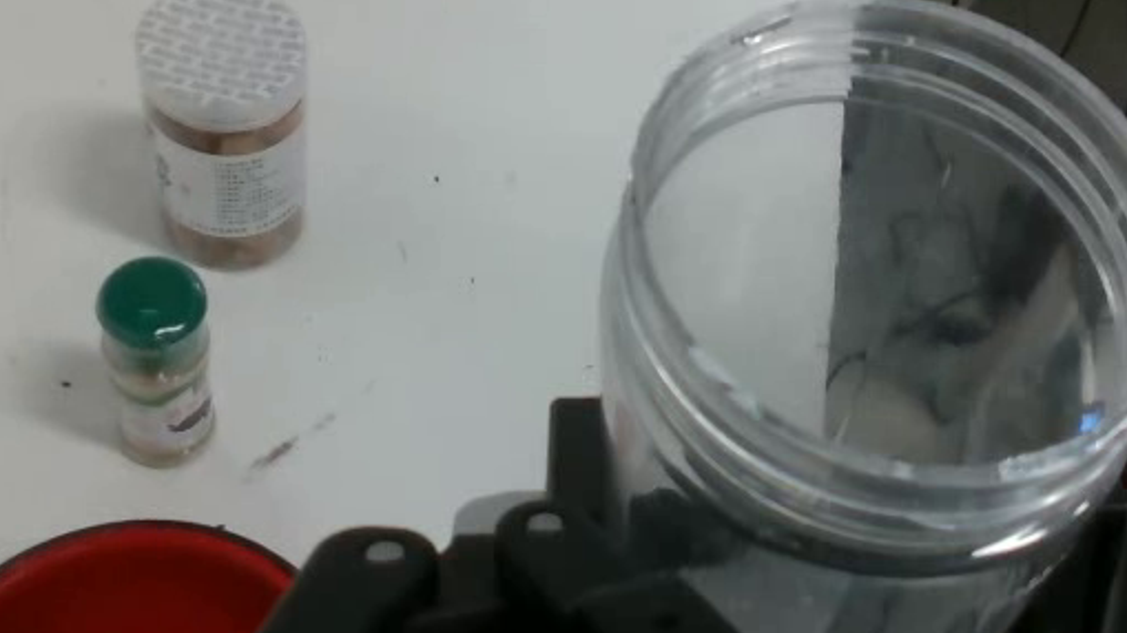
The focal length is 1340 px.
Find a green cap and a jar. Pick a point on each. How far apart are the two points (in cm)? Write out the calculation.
Green cap: pixel (151, 302), depth ≈ 47.5 cm
Jar: pixel (220, 45), depth ≈ 51.8 cm
Difference in the image plane ≈ 10.0 cm
Depth difference = 51.8 - 47.5 = 4.3 cm
Distance = √(difference in the image plane² + depth difference²) = √(10.0² + 4.3²) = 10.9 cm
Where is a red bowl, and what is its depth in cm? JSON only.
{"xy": [176, 587], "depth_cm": 49.1}
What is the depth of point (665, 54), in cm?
71.2
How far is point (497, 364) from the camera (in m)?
0.60
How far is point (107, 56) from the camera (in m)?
0.65
